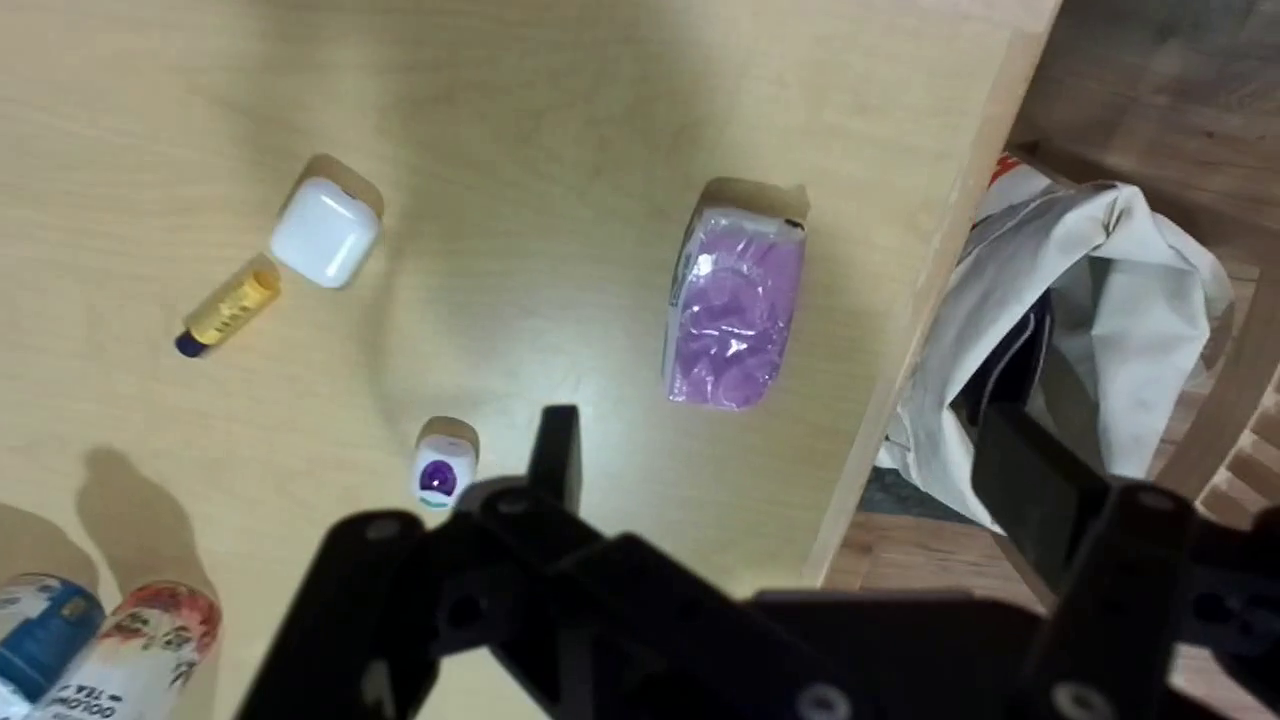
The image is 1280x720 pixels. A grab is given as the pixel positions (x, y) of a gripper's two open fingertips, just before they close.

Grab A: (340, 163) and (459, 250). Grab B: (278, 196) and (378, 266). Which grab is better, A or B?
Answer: B

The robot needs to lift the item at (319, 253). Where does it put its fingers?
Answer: [[274, 191], [385, 265]]

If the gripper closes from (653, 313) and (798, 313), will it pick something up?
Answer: Yes

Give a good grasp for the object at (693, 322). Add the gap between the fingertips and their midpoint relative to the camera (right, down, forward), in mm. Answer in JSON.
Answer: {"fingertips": [[651, 299], [804, 315]], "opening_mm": 87, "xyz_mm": [47, -31, 412]}

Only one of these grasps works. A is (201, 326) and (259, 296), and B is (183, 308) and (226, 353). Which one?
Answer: B

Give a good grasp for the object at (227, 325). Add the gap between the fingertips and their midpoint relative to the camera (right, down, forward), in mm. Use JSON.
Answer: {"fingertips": [[200, 283], [259, 339]], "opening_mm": 42, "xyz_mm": [-236, -29, 418]}

